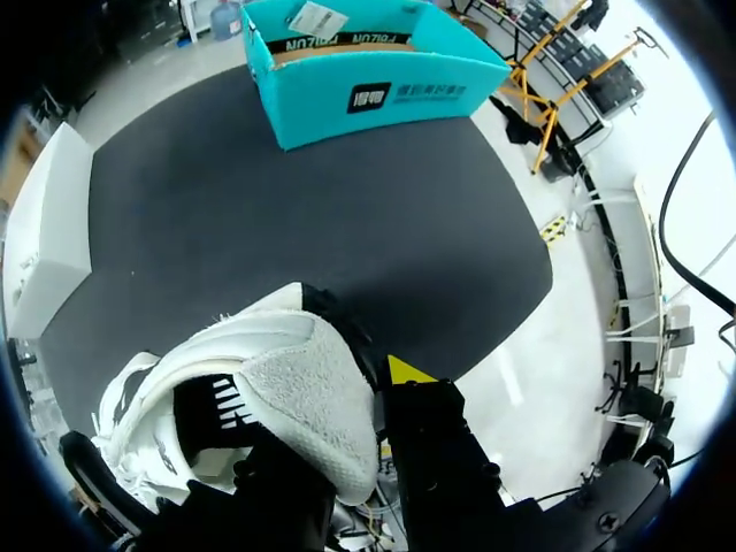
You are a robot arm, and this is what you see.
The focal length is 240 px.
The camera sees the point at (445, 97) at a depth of 31.8 cm.
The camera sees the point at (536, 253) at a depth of 39.4 cm.
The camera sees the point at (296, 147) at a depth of 31.5 cm.
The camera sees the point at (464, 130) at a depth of 39.9 cm.
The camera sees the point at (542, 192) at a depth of 151.6 cm.
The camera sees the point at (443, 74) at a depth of 25.5 cm.
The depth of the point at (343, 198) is 31.9 cm.
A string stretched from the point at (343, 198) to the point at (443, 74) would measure 24.4 cm.
